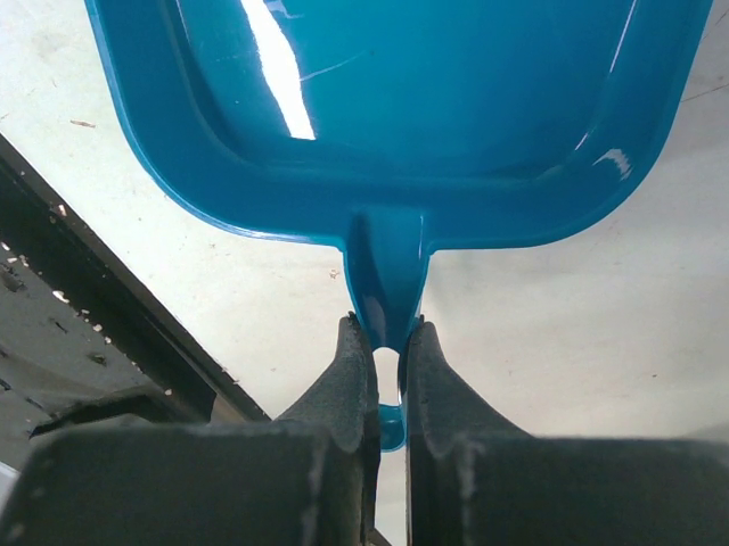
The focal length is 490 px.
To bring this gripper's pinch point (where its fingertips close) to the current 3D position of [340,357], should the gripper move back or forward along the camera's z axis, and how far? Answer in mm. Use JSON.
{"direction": "back", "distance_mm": 40}

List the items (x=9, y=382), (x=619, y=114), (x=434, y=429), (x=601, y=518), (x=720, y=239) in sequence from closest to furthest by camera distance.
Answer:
(x=601, y=518) → (x=434, y=429) → (x=619, y=114) → (x=720, y=239) → (x=9, y=382)

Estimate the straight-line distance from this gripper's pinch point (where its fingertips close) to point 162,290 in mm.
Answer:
101

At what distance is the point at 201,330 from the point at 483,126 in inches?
5.67

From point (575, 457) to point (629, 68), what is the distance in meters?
0.12

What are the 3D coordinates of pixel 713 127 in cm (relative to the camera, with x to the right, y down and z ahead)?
(10.9, -4.6, 14.5)

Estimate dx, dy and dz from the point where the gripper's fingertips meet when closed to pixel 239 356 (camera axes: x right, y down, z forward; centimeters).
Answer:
(-6.5, 2.0, 7.4)

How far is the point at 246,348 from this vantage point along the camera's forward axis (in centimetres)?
22.0

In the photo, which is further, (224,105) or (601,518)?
(224,105)

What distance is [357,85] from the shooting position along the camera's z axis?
0.13 meters

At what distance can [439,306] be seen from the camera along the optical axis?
0.20m

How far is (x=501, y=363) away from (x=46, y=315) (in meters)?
0.19

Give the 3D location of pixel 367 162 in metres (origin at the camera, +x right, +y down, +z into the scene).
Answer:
(0.001, -0.031, 0.137)

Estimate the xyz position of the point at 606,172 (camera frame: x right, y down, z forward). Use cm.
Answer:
(6.1, -2.5, 11.9)

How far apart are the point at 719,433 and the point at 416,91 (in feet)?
0.87

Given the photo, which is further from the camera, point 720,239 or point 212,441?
point 720,239

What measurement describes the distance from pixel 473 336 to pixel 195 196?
138 mm

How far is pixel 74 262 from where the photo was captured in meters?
0.20

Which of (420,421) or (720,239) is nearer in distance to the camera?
(420,421)

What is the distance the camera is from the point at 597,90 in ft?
0.41

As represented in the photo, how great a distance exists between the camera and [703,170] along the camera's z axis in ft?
0.51

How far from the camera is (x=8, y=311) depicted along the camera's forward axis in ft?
0.67

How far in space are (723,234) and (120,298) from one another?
0.24 m

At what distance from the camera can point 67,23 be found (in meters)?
0.14

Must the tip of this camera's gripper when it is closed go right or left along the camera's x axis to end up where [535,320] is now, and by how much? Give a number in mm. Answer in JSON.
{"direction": "right", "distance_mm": 63}

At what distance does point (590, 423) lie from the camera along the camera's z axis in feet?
0.84

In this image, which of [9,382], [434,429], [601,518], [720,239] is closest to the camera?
[601,518]
